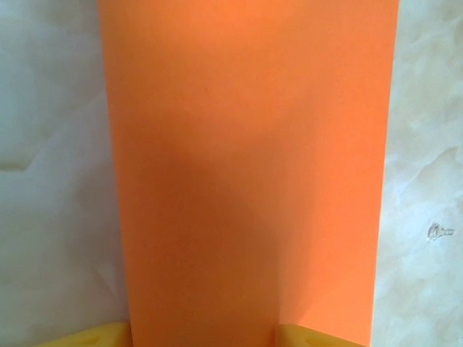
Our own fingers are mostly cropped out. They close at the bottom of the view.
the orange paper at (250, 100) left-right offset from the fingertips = 1 centimeter right
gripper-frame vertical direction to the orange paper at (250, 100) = up
